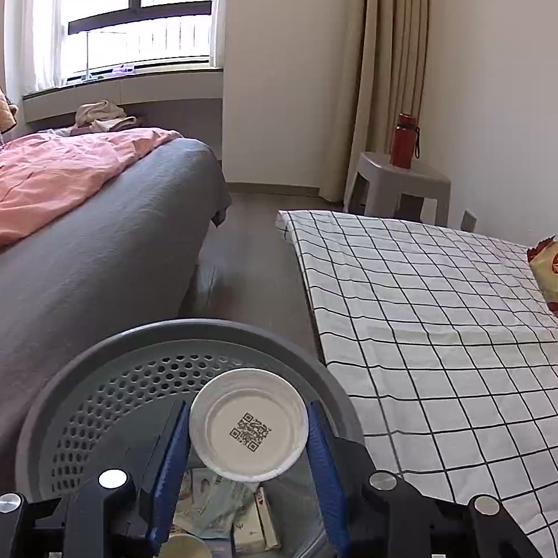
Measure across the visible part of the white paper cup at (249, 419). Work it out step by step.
Real size: about 4.0 cm
Edge pixels: (249, 368), (249, 482)
Apparent size = 482 - 368 = 114 px
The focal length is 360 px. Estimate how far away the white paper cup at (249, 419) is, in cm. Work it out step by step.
Distance from the camera = focal length * real size / apparent size = 360 * 4.0 / 114 = 12.6 cm
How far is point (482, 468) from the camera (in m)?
0.238
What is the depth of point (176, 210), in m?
0.708
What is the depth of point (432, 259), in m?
0.522
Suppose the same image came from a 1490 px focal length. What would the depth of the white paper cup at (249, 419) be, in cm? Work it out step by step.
Distance from the camera = focal length * real size / apparent size = 1490 * 4.0 / 114 = 52.3 cm
